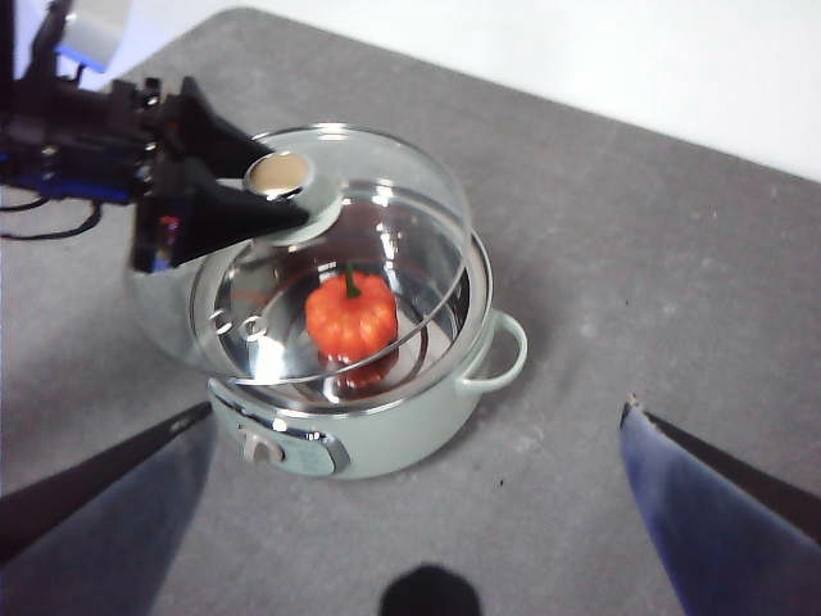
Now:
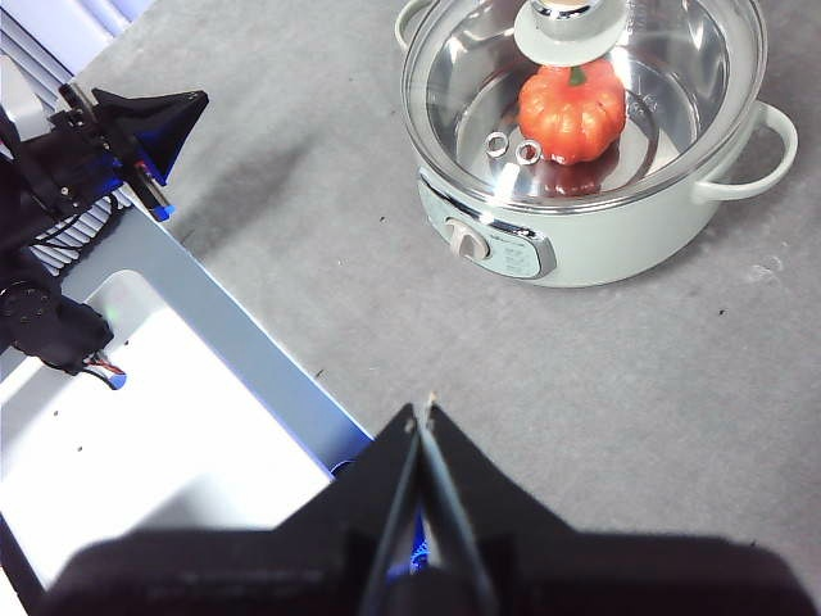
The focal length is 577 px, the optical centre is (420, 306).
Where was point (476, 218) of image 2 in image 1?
[268, 426]
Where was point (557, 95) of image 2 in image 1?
[337, 306]
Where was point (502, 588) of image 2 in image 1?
on the gripper
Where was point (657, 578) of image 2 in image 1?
on the gripper
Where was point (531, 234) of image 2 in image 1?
[322, 436]
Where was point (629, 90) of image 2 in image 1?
[400, 295]
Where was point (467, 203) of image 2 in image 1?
[258, 413]
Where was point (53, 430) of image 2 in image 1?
out of view
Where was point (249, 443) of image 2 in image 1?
out of view
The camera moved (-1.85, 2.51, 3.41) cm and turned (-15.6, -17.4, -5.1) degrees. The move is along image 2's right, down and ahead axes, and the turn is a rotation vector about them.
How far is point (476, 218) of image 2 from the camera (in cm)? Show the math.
Match in image 1: (268, 426)
Lens distortion: small
Corrected for the turn = (268, 426) rotated by (15.6, 17.4, 5.1) degrees = (446, 259)
Shift in y = 259 − 218 = 41 px
Pixels from centre = 259 − 306 = -47 px
Depth = (focal length × move down − pixels from centre × move ahead) / shift = (577 × 2.51 − (-47) × 3.41) / 41 = (1448.27 − (-160.27)) / 41 = 1608.54 / 41 = 39.2 cm
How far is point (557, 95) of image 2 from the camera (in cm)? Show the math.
Match in image 1: (337, 306)
Lens distortion: small
Corrected for the turn = (337, 306) rotated by (15.6, 17.4, 5.1) degrees = (522, 144)
Shift in y = 144 − 95 = 49 px
Pixels from centre = 144 − 306 = -162 px
Depth = (focal length × move down − pixels from centre × move ahead) / shift = (577 × 2.51 − (-162) × 3.41) / 49 = (1448.27 − (-552.42)) / 49 = 2000.69 / 49 = 40.8 cm
